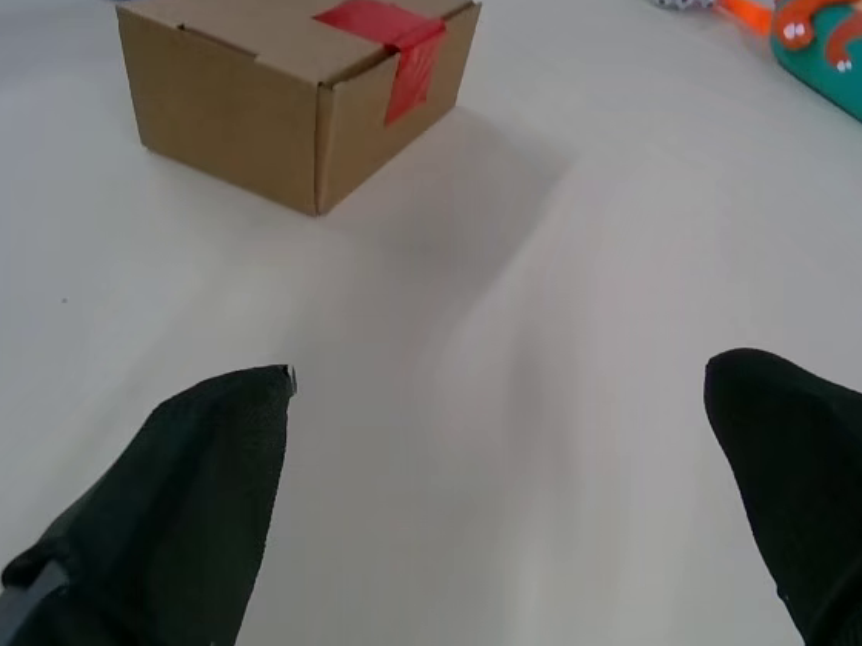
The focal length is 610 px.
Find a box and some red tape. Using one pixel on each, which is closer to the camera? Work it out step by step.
Box: at (283, 89), depth ≈ 20.4 cm
Red tape: at (414, 36), depth ≈ 24.5 cm
Comparison: 20.4 < 24.5
Closer: box
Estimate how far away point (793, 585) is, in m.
0.075
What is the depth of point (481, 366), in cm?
21.3
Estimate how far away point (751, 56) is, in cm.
55.4
